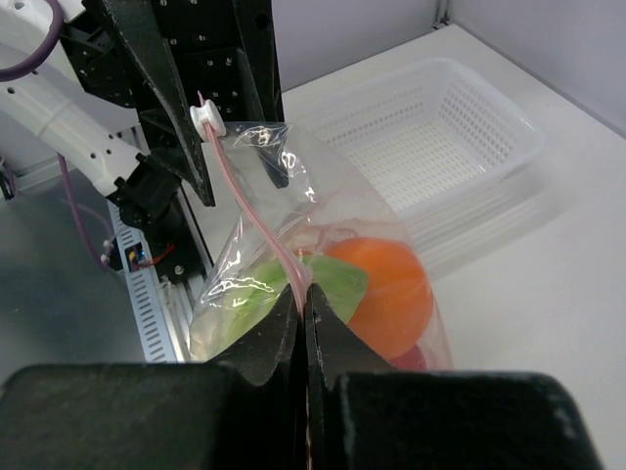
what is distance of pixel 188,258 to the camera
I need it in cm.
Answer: 59.2
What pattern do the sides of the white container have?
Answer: a grid of small holes
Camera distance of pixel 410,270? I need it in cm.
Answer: 20.9
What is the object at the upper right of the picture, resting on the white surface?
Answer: white plastic basket
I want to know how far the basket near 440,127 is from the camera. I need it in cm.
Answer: 68.4
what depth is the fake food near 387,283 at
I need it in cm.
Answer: 19.5
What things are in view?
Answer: clear bag with colorful items, pink drawstring, white basket, robot arm, black grippers, white table
